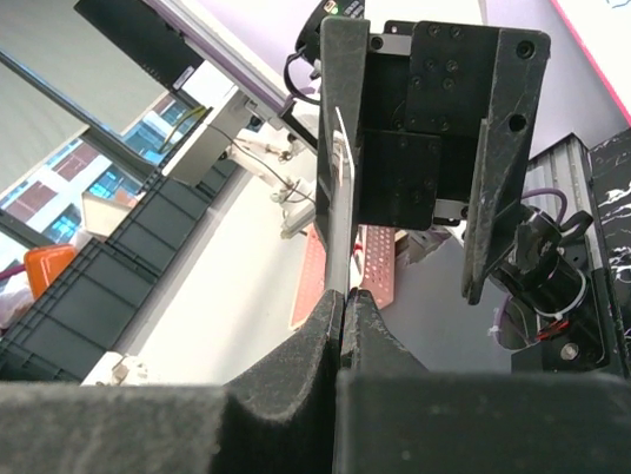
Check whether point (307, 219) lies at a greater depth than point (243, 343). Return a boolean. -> False
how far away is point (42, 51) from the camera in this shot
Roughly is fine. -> In camera coordinates, point (42, 51) has a depth of 3.0 m.
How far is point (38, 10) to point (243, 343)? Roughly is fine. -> The Euclidean distance from point (38, 10) to point (243, 343) measures 2.4 m.
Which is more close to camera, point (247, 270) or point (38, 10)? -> The nearer to the camera, of point (247, 270) and point (38, 10), is point (247, 270).
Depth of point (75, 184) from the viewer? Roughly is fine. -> From the lens, point (75, 184) is about 2.9 m away.
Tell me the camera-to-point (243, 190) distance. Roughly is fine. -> Point (243, 190) appears at a camera distance of 3.0 m.
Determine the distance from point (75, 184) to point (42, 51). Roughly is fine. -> Taking depth into account, point (75, 184) and point (42, 51) are 0.8 m apart.
